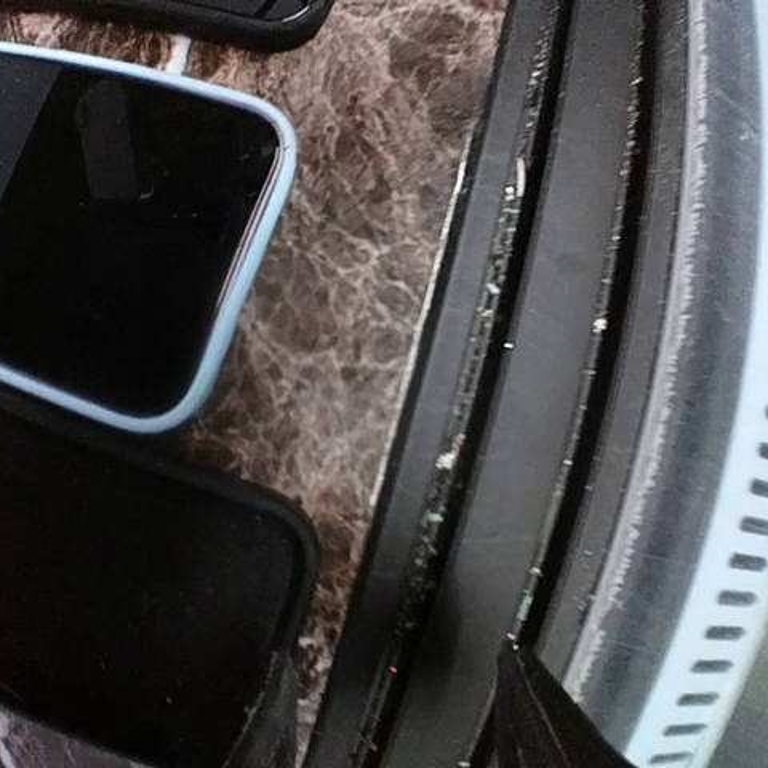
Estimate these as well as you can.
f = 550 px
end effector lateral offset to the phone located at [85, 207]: left by 7 cm
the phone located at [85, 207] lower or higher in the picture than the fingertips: higher
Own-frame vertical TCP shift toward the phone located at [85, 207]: up
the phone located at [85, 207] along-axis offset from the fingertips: 4 cm
